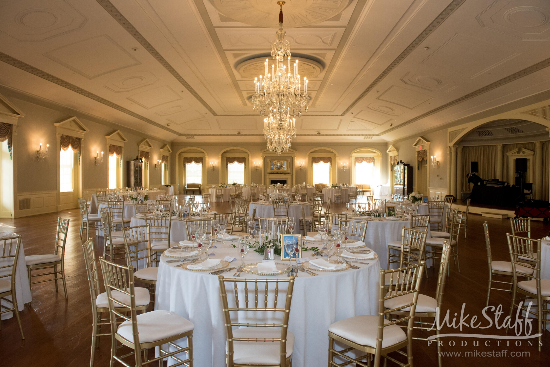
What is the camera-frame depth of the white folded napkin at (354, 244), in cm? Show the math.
Edges: (345, 245), (364, 242)
Actual span across the view ≈ 19.2 cm
Apparent span = √((364 − 345)² + (245 − 242)²) = 19 px
Focal length ≈ 340 px
Distance = focal length × actual span ÷ apparent span = 340 × 19.2 ÷ 19 = 343.6 cm
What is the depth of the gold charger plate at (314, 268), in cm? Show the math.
Edges: (302, 266), (349, 268)
Actual span across the view ≈ 35.4 cm
Apparent span = √((349 − 302)² + (268 − 266)²) = 47 px
Distance = focal length × actual span ÷ apparent span = 340 × 35.4 ÷ 47 = 256.1 cm
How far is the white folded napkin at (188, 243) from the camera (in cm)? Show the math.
Edges: (178, 243), (197, 244)
Actual span across the view ≈ 19.1 cm
Apparent span = √((197 − 178)² + (244 − 243)²) = 19 px
Distance = focal length × actual span ÷ apparent span = 340 × 19.1 ÷ 19 = 341.8 cm
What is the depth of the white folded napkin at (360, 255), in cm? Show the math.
Edges: (340, 254), (374, 255)
Actual span across the view ≈ 28.5 cm
Apparent span = √((374 − 340)² + (255 − 254)²) = 34 px
Distance = focal length × actual span ÷ apparent span = 340 × 28.5 ÷ 34 = 285.0 cm
